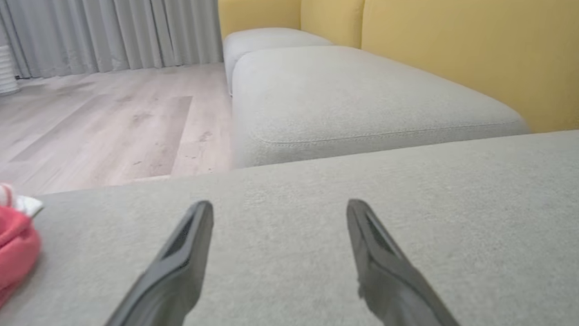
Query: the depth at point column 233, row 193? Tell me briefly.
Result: Point column 233, row 193 lies at roughly 0.3 m from the camera.
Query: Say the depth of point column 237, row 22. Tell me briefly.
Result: Seen from the camera, point column 237, row 22 lies at a depth of 2.7 m.
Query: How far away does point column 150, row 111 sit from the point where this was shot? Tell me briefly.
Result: Point column 150, row 111 has a depth from the camera of 2.0 m.
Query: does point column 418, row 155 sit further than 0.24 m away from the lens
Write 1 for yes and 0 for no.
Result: 1
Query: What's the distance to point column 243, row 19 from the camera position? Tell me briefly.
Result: Point column 243, row 19 is at a depth of 2.7 m.
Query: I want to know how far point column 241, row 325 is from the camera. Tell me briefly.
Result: In this image, the depth of point column 241, row 325 is roughly 0.2 m.
